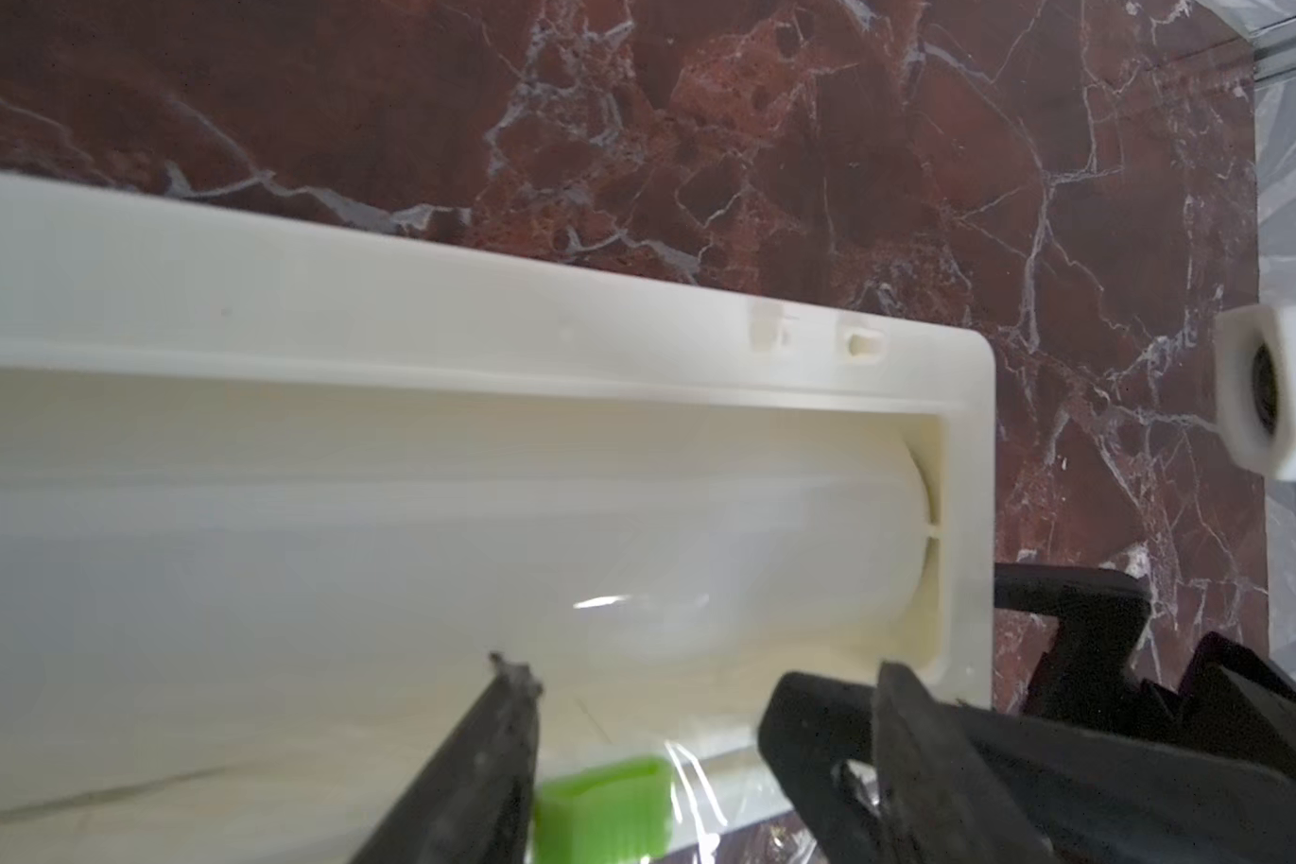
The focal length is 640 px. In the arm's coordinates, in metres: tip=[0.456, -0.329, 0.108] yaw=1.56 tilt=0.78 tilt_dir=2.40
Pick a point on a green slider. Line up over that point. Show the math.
Green slider: at (602, 818)
Where the gripper would land: (517, 567)
Offset right in the image ≈ -0.012 m (as if seen from straight overhead; perspective puts the point's pixel right of the landing spot)
Offset up in the image ≈ -0.016 m
Image right, in the arm's axes = (cos(yaw), sin(yaw)) = (cos(1.56), sin(1.56)) = (0.011, 1.000)
Image up, in the arm's axes = (-sin(yaw), cos(yaw)) = (-1.000, 0.011)
Move = offset right × image right + offset up × image up = -0.012 × (0.011, 1.000) + (-0.016) × (-1.000, 0.011) = (0.016, -0.012) m
Target = tip + move = (0.456, -0.329) + (0.016, -0.012) = (0.472, -0.341) m
Length of the move = √(0.016² + (-0.012)²) = 0.02000 m
Lined up before moving (within 0.02 m)? 0.02000 ≥ 0.02, so no
